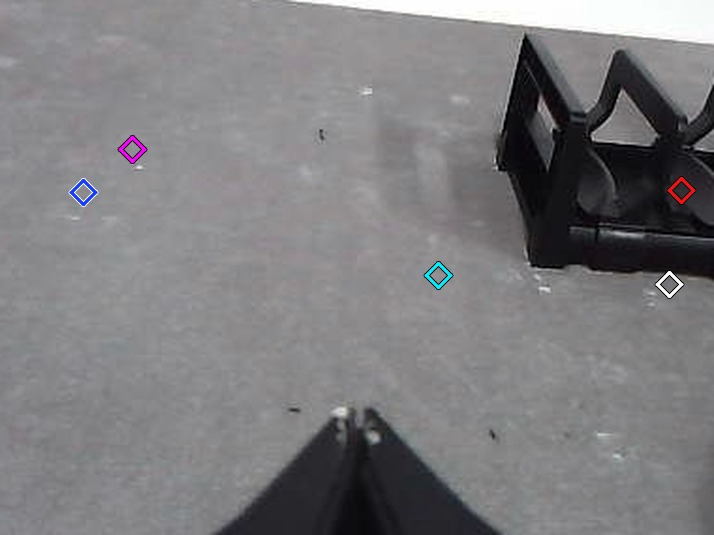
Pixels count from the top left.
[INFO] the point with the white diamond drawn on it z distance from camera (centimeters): 41
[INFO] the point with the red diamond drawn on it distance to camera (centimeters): 46
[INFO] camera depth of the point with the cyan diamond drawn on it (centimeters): 40
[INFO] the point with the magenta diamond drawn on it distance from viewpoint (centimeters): 47
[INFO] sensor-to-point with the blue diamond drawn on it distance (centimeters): 43
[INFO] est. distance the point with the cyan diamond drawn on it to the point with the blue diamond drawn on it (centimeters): 18
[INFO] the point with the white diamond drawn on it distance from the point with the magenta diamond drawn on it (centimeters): 29
